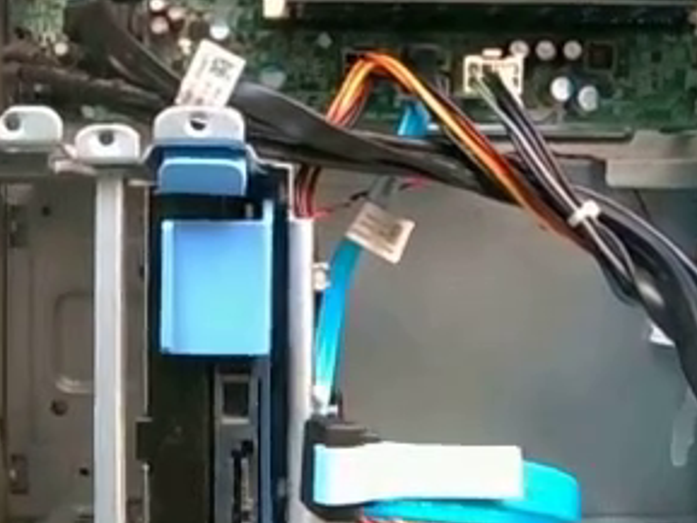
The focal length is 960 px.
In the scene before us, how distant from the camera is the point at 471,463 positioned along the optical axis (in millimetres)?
148

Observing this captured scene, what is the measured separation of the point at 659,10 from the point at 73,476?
253 mm

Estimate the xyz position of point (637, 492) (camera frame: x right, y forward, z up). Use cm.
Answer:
(10.5, 35.7, -8.4)

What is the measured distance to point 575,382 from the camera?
35.4 centimetres

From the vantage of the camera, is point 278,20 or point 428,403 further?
point 428,403

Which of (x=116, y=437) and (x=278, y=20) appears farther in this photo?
(x=278, y=20)

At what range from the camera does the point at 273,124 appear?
0.256 meters

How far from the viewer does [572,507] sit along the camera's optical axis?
0.184m

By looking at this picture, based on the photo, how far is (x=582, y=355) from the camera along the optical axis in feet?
1.161

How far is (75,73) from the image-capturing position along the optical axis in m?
0.268

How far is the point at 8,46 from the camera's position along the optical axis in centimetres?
31.2

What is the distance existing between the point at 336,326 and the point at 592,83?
0.417 ft

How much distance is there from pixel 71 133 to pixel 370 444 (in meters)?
0.215

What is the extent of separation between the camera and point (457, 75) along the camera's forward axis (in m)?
0.318

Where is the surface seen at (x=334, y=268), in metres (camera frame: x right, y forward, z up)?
(-0.005, 0.283, -0.002)

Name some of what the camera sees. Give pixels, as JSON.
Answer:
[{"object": "blue data cable", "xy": [406, 497]}]

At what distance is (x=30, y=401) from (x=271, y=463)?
169 millimetres

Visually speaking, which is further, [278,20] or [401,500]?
[278,20]
